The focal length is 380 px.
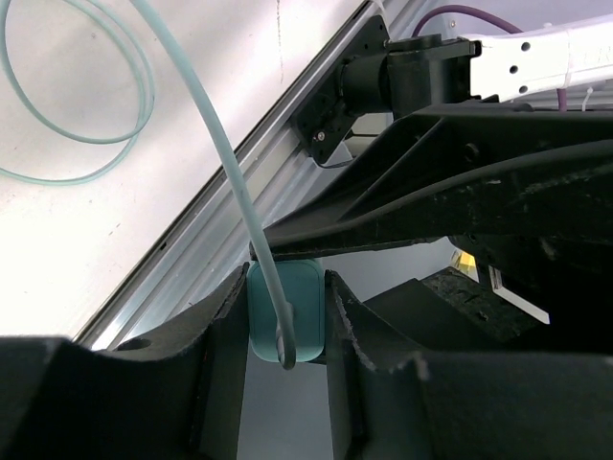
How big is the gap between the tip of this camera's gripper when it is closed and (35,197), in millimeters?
211

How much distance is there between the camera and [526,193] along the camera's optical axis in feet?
0.258

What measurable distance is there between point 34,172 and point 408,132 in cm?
24.9

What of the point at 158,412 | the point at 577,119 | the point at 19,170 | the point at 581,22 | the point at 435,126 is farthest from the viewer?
the point at 581,22

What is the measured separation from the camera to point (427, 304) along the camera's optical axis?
0.464 ft

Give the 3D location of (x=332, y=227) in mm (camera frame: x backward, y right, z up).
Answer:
(-113, 8, 1)

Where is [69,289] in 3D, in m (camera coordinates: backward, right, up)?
(-0.279, -0.177, -0.043)

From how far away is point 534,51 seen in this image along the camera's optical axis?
320 mm

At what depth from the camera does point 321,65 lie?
1.354 feet

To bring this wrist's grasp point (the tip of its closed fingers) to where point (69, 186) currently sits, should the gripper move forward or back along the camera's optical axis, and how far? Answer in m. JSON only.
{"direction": "forward", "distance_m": 0.118}

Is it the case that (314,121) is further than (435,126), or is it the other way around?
(314,121)

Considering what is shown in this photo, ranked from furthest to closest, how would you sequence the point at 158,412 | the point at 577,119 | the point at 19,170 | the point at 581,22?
the point at 581,22, the point at 19,170, the point at 577,119, the point at 158,412

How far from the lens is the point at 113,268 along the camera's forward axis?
0.982 feet

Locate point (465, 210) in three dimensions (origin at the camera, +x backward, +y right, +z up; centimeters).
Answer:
(-8.9, 3.8, 0.5)

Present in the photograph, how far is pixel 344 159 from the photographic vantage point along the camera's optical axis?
1.552ft

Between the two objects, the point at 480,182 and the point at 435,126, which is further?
the point at 435,126

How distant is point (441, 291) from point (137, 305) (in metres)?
0.264

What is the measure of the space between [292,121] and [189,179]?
0.132 meters

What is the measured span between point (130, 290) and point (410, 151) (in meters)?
0.274

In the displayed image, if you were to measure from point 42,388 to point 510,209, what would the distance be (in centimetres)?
8.7

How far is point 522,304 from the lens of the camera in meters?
0.129

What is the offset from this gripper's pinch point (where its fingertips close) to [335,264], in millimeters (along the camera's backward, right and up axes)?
(-344, 46, -24)

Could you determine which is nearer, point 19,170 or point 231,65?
point 19,170

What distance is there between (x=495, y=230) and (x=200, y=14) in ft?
1.050

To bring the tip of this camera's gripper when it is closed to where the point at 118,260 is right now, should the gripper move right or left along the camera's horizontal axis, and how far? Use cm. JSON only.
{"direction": "left", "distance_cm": 14.5}

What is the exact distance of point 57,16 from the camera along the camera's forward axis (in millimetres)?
246

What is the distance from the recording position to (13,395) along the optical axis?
31 millimetres
